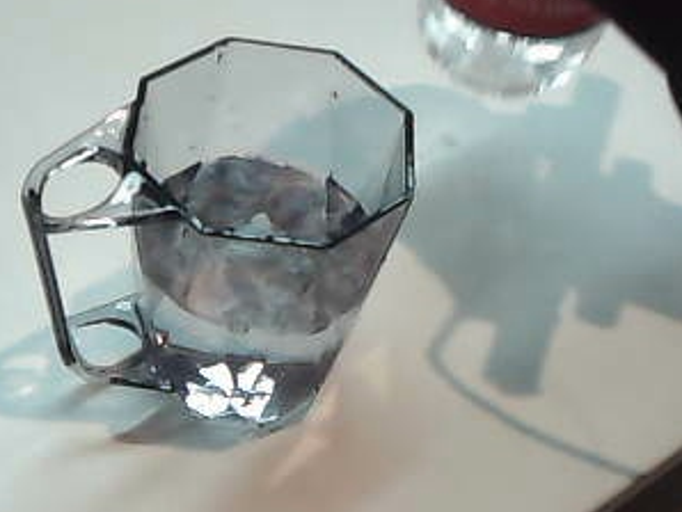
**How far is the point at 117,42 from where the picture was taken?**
459 millimeters

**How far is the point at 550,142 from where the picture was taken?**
460 millimeters

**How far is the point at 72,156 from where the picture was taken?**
283 millimeters

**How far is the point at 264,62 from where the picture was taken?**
310 millimeters

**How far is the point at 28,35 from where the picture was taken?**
453 millimeters

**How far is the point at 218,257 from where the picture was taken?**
274 millimeters

